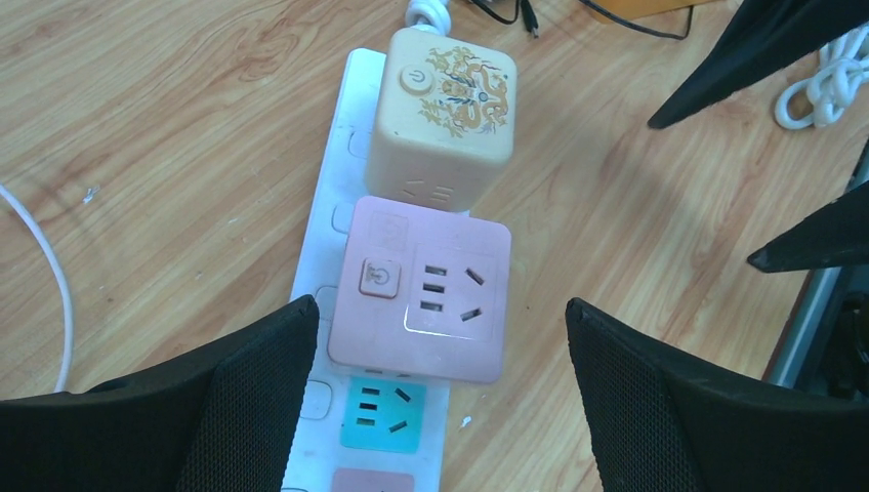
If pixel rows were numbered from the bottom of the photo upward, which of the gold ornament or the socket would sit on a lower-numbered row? The socket
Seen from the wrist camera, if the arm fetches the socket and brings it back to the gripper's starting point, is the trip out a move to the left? Yes
